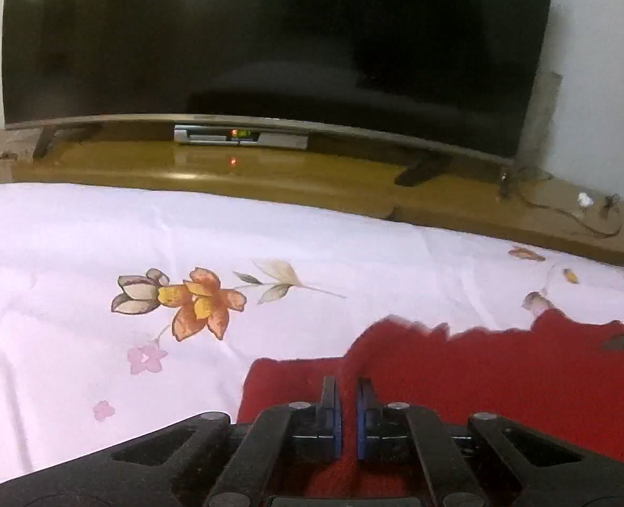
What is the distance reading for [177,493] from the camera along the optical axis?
0.06 m

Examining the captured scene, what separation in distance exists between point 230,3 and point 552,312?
67.3 centimetres

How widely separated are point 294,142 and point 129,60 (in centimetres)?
37.3

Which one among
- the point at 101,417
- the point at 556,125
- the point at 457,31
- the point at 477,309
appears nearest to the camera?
the point at 101,417

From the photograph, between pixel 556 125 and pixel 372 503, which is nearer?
pixel 372 503

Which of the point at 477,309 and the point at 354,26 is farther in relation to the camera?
the point at 354,26

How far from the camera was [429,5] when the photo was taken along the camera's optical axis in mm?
554

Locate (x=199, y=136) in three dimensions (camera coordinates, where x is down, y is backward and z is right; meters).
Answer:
(-0.228, -0.723, -0.218)

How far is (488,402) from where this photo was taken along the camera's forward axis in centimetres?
14.3

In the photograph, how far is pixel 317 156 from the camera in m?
0.72

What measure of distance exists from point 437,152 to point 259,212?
509mm

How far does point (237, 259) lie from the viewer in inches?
9.44

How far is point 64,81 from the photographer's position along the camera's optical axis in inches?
26.09

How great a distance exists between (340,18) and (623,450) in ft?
2.24

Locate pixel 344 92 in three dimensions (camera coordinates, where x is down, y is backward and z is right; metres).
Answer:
(-0.283, -0.656, 0.052)

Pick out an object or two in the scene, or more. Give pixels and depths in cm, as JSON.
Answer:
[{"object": "red garment", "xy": [533, 403], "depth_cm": 14.3}, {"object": "floral bedsheet", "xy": [54, 254], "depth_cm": 22.2}, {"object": "television", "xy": [283, 31], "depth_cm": 60.7}]

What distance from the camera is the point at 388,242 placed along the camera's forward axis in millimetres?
282

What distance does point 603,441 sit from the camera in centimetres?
12.3
